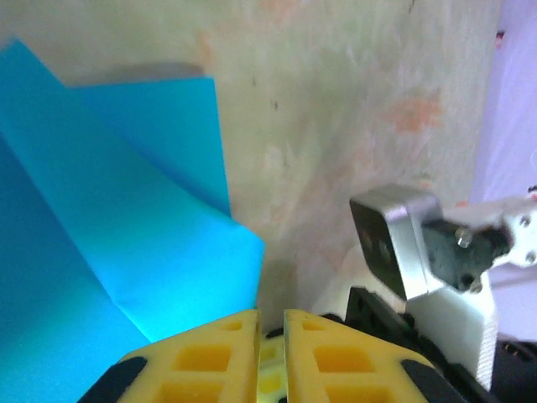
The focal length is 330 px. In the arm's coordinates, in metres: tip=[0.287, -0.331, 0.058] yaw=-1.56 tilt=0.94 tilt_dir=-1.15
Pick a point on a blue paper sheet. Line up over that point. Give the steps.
Blue paper sheet: pixel (125, 234)
Spot straight below the gripper: (188, 269)
Error right in the picture ~ -0.022 m
Error up in the picture ~ 0.018 m
Picture right, in the arm's axes = (cos(yaw), sin(yaw)) = (cos(-1.56), sin(-1.56)) = (0.011, -1.000)
Picture up, in the arm's axes = (-sin(yaw), cos(yaw)) = (1.000, 0.011)
Move = error right * picture right + error up * picture up = -0.022 * (0.011, -1.000) + 0.018 * (1.000, 0.011) = (0.018, 0.022) m
New position = tip + move = (0.287, -0.331) + (0.018, 0.022) = (0.305, -0.309) m
Length of the move = sqrt(0.018**2 + 0.022**2) = 0.028 m
Lined up before moving (within 0.02 m)? 0.028 >= 0.02, so no
